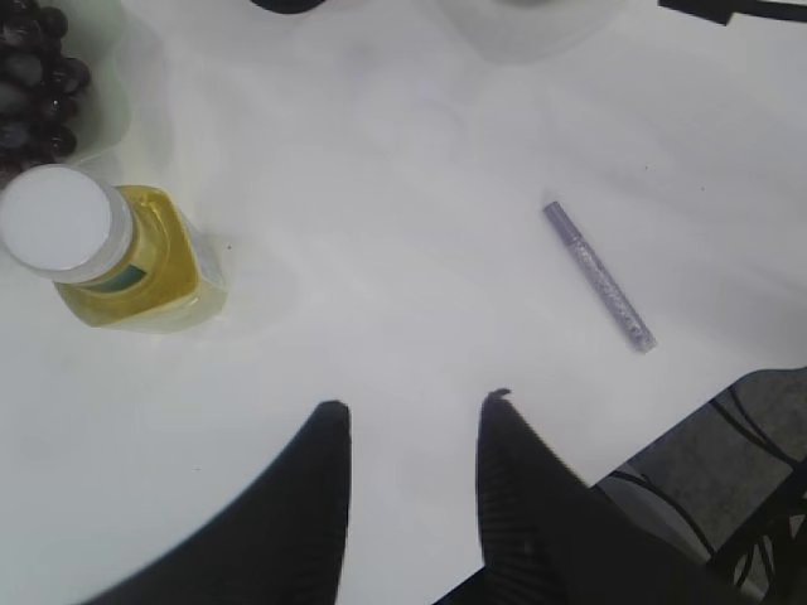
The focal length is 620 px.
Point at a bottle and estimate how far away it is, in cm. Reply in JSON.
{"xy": [127, 261], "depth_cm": 24.1}
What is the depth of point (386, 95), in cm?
45.2
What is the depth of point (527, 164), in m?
0.46
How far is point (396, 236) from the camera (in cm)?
44.2
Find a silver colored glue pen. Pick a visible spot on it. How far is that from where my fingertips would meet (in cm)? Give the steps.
Where the fingertips would meet: pixel (415, 445), depth: about 12.0 cm
Silver colored glue pen: pixel (598, 276), depth: about 45.3 cm
Forward = object depth - fingertip depth = 45.3 - 12.0 = 33.3 cm
Right of the fingertips: about 13.9 cm
Down from the fingertips: about -3.6 cm
Distance = sqrt(forward^2 + right^2 + down^2) = sqrt(33.3^2 + 13.9^2 + (-3.6)^2) = 36.3 cm
